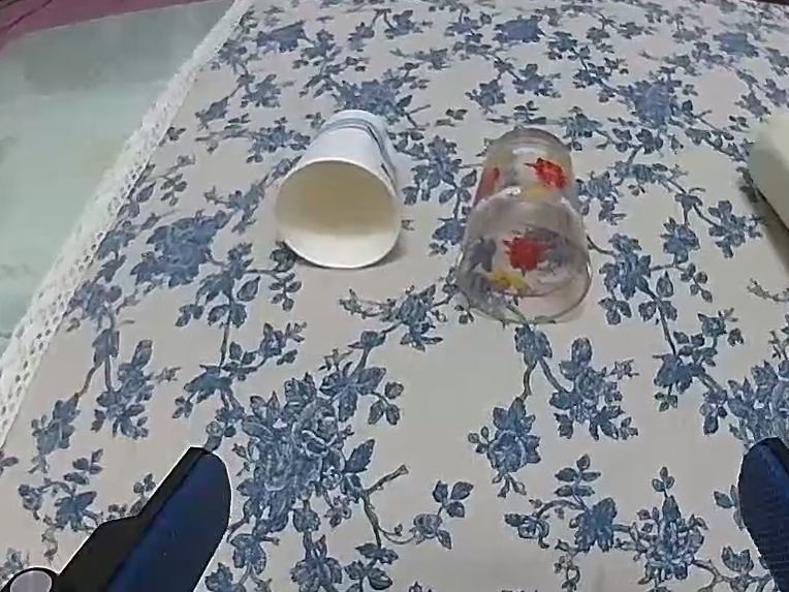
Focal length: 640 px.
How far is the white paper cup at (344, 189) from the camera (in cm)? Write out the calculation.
Physical span ≈ 6.5 cm
Endpoints: (279, 189), (400, 189)
Span in the image = 400 − 279 = 121 px
Distance = focal length × physical span / span in the image = 640 × 6.5 / 121 = 34.4 cm
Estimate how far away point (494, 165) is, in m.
0.345
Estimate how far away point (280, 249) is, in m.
0.365
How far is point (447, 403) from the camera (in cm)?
29.4
